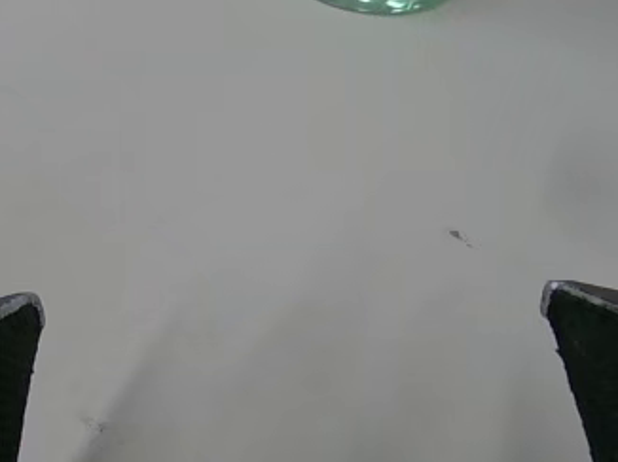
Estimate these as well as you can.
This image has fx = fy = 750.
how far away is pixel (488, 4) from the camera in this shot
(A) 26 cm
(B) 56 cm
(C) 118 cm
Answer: A
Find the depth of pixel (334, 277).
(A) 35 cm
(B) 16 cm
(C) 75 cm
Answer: B
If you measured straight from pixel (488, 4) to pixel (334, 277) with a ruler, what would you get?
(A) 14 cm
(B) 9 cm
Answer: A
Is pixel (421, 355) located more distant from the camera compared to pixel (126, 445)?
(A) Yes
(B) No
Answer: A
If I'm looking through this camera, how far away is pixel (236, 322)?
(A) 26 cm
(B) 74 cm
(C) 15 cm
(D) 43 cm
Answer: C
